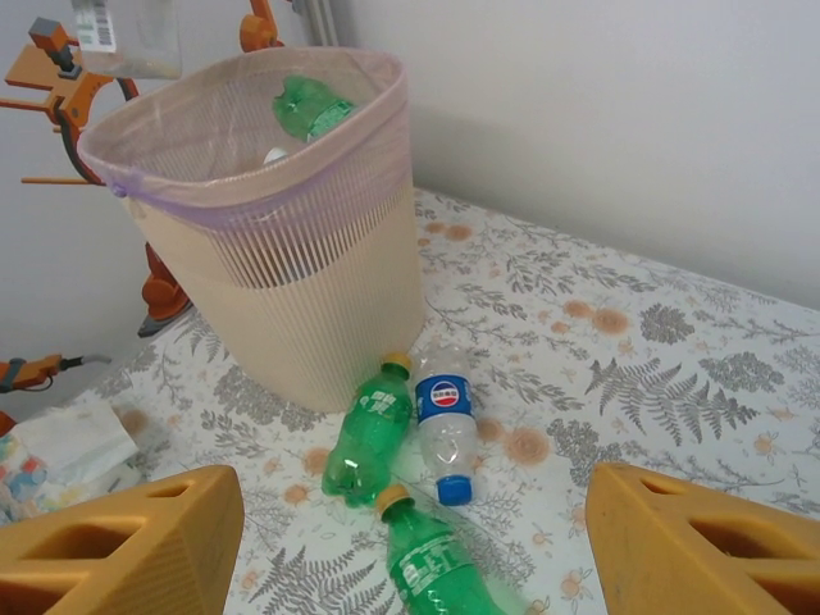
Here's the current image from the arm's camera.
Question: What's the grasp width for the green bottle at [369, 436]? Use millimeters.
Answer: About 58 mm.

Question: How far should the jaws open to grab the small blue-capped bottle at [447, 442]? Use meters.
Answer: About 0.055 m.

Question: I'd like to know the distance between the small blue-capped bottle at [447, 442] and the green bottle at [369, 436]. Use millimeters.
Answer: About 72 mm.

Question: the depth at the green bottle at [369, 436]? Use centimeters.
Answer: About 46.6 cm.

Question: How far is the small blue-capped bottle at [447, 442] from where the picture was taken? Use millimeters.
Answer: About 458 mm.

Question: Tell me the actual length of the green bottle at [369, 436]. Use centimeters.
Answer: About 14.4 cm.

